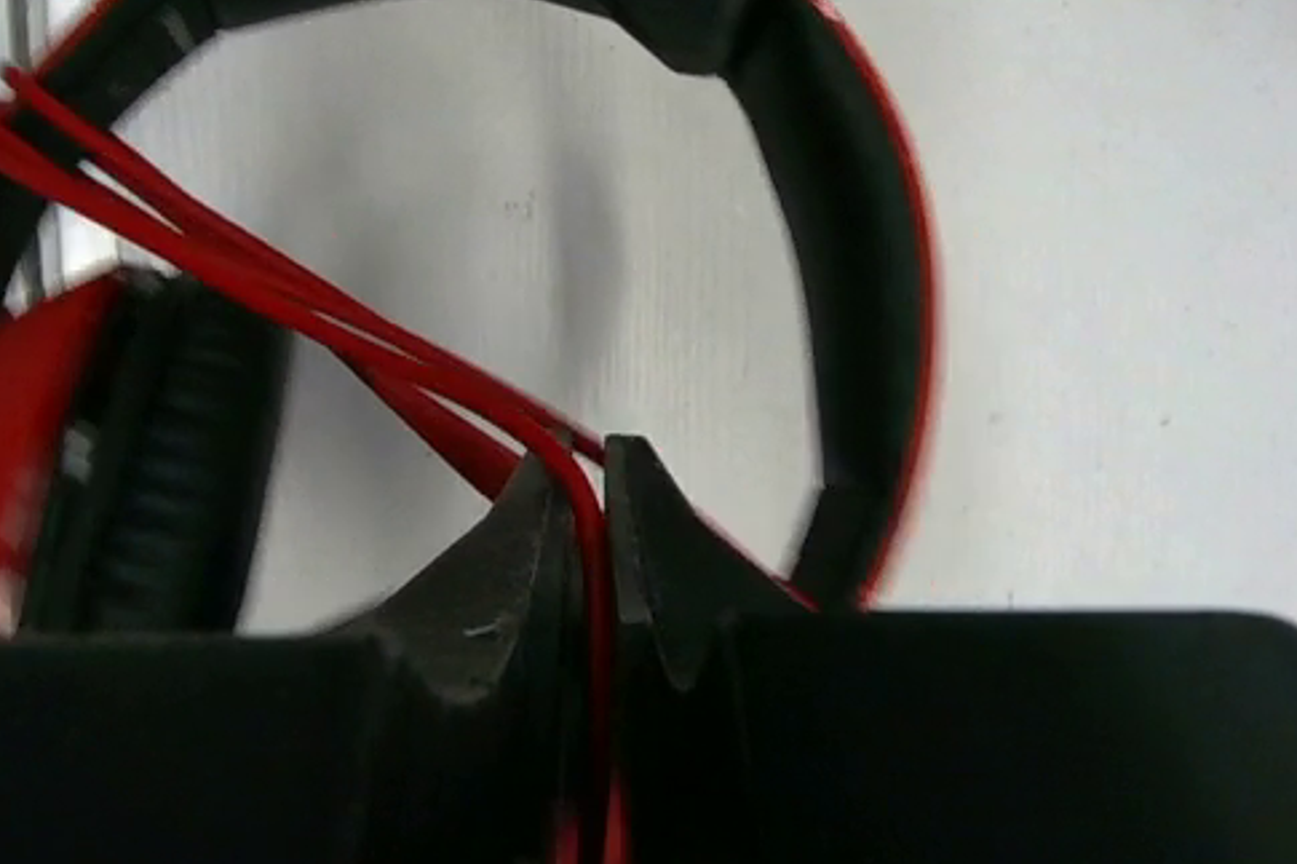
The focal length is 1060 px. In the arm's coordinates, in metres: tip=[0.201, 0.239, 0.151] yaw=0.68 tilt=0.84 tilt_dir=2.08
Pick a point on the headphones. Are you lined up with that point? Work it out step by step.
Headphones: at (49, 466)
Spot straight below the gripper: (488, 357)
Error right in the picture ≈ -0.072 m
Error up in the picture ≈ 0.000 m
Picture right, in the arm's axes = (cos(yaw), sin(yaw)) = (cos(0.68), sin(0.68)) = (0.778, 0.629)
Picture up, in the arm's axes = (-sin(yaw), cos(yaw)) = (-0.629, 0.778)
Move = error right * picture right + error up * picture up = -0.072 * (0.778, 0.629) + 0.000 * (-0.629, 0.778) = (-0.056, -0.045) m
New position = tip + move = (0.201, 0.239) + (-0.056, -0.045) = (0.145, 0.194) m
Distance to move = sqrt((-0.056)^2 + (-0.045)^2) = 0.072 m
Lined up (within 0.02 m)? 0.072 >= 0.02, so no
